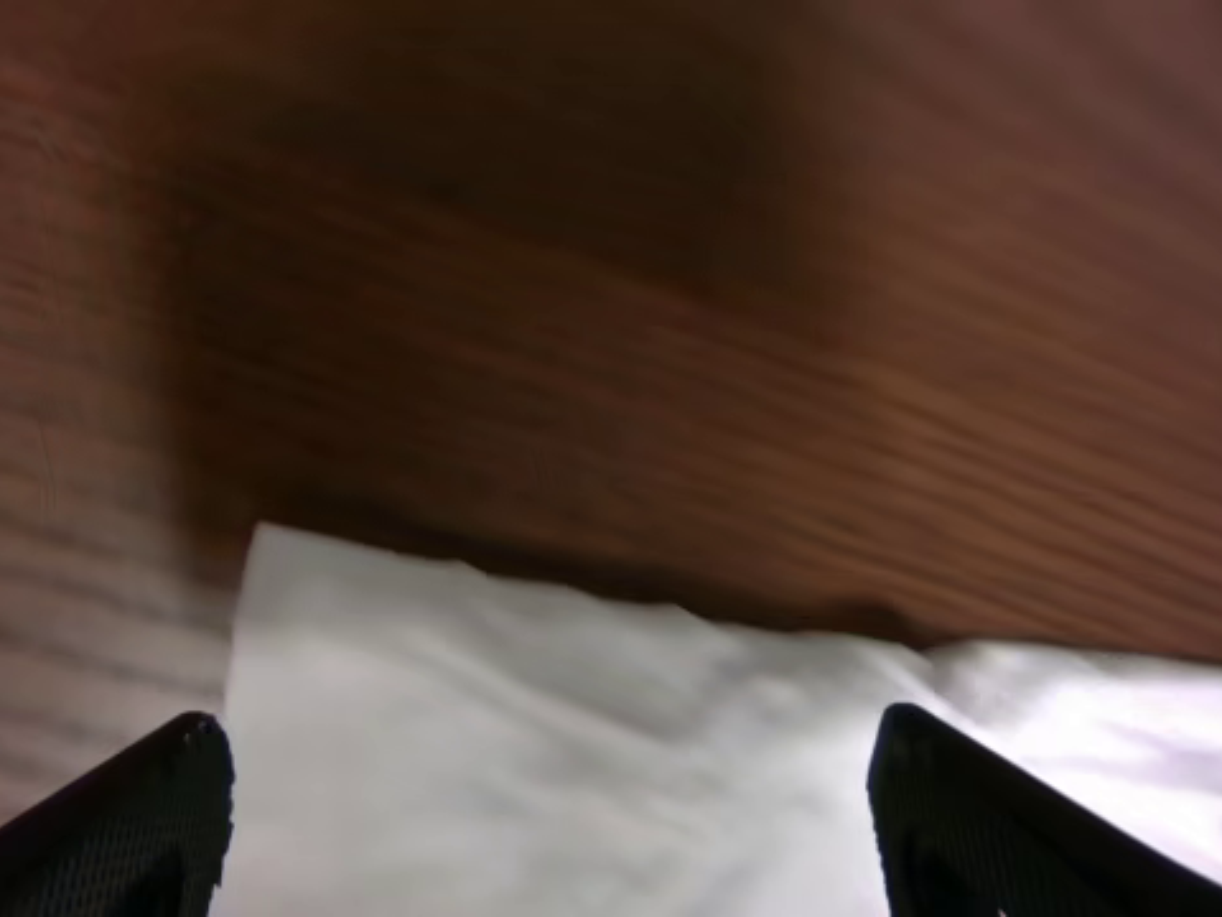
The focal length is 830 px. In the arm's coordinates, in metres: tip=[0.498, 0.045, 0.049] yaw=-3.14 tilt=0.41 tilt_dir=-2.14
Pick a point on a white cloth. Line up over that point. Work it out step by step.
White cloth: pixel (530, 750)
Spot straight below the gripper: (455, 610)
Gap right in the image ≈ 0.015 m
Gap up in the image ≈ -0.028 m
Image right, in the arm's axes = (cos(yaw), sin(yaw)) = (cos(-3.14), sin(-3.14)) = (-1.000, -0.002)
Image up, in the arm's axes = (-sin(yaw), cos(yaw)) = (0.002, -1.000)
Move = gap right × image right + gap up × image up = 0.015 × (-1.000, -0.002) + (-0.028) × (0.002, -1.000) = (-0.015, 0.028) m
Goal = tip + move = (0.498, 0.045) + (-0.015, 0.028) = (0.483, 0.073) m
Distance to move = √((-0.015)² + 0.028²) = 0.032 m
Already lined up (within 0.02 m)? 0.032 ≥ 0.02, so no
